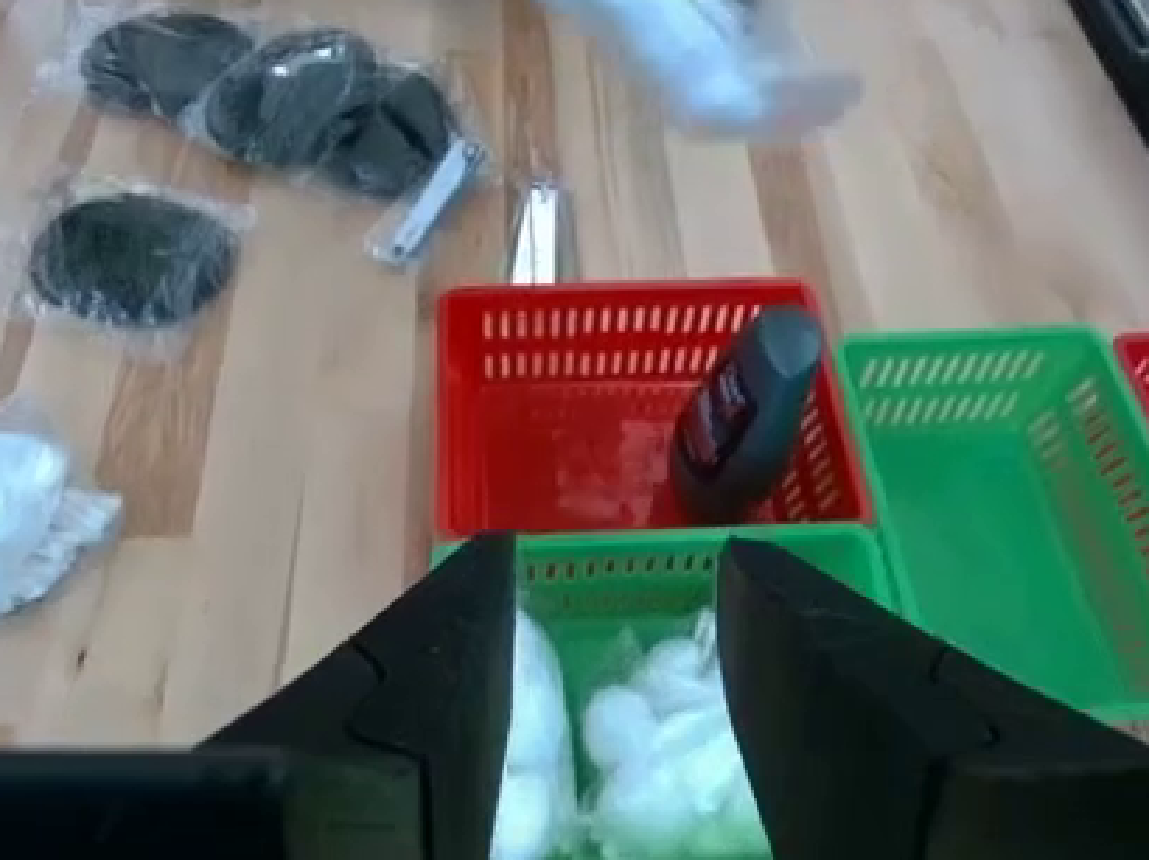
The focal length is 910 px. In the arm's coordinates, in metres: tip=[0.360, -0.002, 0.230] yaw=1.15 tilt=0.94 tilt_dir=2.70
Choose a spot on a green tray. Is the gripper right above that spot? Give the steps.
Green tray: pixel (1055, 572)
Spot straight below the gripper: (551, 807)
Error right in the image ≈ 0.210 m
Error up in the image ≈ 0.102 m
Image right, in the arm's axes = (cos(yaw), sin(yaw)) = (cos(1.15), sin(1.15)) = (0.408, 0.913)
Image up, in the arm's axes = (-sin(yaw), cos(yaw)) = (-0.913, 0.408)
Move = error right * image right + error up * image up = 0.210 * (0.408, 0.913) + 0.102 * (-0.913, 0.408) = (-0.007, 0.233) m
Goal = tip + move = (0.360, -0.002) + (-0.007, 0.233) = (0.353, 0.231) m
Distance to move = sqrt((-0.007)^2 + 0.233^2) = 0.233 m
Lined up (within 0.02 m)? 0.233 >= 0.02, so no
